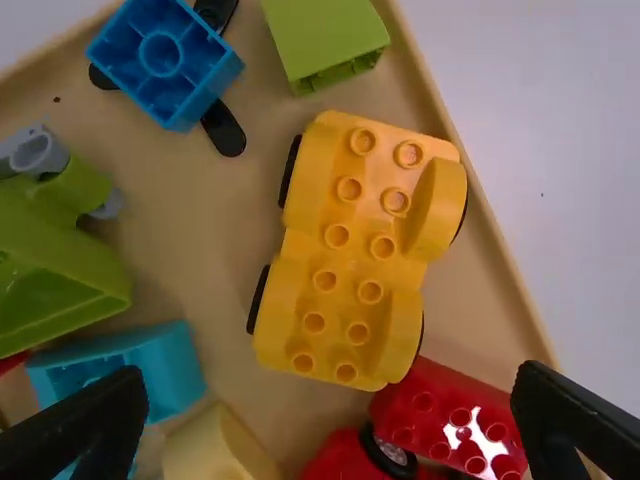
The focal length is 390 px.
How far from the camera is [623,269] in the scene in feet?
0.541

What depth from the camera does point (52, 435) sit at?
0.209 feet

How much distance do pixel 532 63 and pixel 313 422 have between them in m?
0.175

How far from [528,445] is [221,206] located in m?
0.127

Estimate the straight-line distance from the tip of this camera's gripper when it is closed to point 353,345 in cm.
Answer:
4.7

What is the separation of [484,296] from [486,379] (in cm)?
3.9

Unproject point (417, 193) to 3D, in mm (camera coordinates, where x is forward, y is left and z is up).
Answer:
(130, -30, 17)

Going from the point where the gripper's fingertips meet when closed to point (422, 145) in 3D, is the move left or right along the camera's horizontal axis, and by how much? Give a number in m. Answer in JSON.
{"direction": "right", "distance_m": 0.031}

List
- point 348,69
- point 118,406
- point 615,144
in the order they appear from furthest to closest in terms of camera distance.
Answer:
point 615,144
point 348,69
point 118,406

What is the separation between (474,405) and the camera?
151mm

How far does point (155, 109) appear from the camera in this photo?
0.124m

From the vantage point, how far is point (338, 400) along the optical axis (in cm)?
17.4

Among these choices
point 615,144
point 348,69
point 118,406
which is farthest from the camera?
point 615,144

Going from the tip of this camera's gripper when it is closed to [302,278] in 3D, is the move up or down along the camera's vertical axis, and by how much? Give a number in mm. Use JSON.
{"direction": "up", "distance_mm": 23}

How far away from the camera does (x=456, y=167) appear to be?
129 millimetres

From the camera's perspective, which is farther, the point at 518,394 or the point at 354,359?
the point at 354,359

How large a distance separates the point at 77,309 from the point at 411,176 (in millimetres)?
131

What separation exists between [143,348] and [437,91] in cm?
14.3

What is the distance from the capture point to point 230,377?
17.2cm

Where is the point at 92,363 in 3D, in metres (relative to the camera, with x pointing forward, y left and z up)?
(0.145, 0.088, -0.045)

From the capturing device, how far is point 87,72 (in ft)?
0.473

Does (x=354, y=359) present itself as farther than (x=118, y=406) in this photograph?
Yes

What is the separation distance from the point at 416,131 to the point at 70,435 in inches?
5.41

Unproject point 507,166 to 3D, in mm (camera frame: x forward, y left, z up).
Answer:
(156, -72, 31)

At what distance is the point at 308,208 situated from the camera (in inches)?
5.05

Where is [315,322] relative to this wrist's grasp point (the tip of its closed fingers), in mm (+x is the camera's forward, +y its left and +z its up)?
(45, 5, 6)
